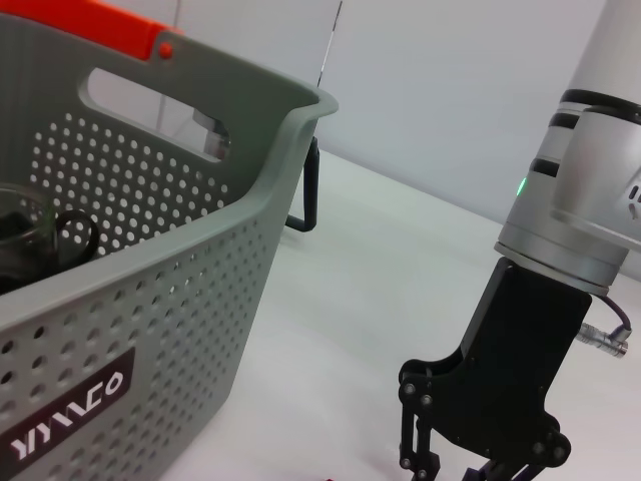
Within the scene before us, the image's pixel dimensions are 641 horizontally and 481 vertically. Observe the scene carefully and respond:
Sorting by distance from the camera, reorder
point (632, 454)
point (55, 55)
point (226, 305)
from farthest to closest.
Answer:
point (632, 454)
point (55, 55)
point (226, 305)

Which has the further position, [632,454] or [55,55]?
[632,454]

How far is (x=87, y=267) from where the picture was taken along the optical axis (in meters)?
0.17

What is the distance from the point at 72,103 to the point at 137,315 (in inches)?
9.21

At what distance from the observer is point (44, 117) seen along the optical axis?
39.9cm

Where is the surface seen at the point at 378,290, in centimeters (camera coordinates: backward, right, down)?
(-56.6, 6.0, 4.2)

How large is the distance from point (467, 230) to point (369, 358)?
37.7 centimetres

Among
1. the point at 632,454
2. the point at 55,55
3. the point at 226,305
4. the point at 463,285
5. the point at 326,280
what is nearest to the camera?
the point at 226,305

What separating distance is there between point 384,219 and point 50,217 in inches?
18.71

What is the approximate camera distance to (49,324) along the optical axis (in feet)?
0.56

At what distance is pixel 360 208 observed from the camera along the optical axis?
2.469 feet

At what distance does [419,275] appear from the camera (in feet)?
2.04

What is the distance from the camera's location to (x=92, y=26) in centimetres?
37.3

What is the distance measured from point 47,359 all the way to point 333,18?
31.71 inches

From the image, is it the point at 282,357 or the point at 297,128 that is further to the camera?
the point at 282,357

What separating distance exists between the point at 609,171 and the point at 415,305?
0.32 m

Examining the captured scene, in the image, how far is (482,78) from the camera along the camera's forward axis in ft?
2.73

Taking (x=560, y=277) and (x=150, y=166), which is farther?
(x=150, y=166)

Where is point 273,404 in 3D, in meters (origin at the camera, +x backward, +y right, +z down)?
(-0.385, -0.025, 0.101)

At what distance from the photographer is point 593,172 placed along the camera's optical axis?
25.9cm

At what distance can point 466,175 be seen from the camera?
0.88 metres

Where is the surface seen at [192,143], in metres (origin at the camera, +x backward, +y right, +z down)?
(-0.602, -0.119, -0.100)

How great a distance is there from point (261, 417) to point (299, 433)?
25mm
